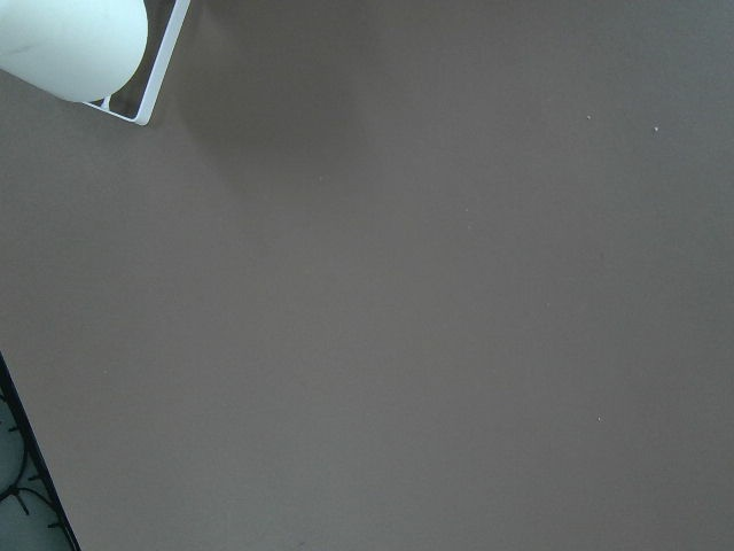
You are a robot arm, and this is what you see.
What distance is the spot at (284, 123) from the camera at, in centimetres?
Roughly 35.4 centimetres.
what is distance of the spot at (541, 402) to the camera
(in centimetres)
Roughly 35.2 centimetres.
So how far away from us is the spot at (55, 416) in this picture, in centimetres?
Roughly 38.6 centimetres.
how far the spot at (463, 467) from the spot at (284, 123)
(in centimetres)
Roughly 26.0 centimetres.
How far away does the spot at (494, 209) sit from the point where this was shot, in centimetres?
Roughly 34.5 centimetres.
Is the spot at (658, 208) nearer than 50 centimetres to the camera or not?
Yes.
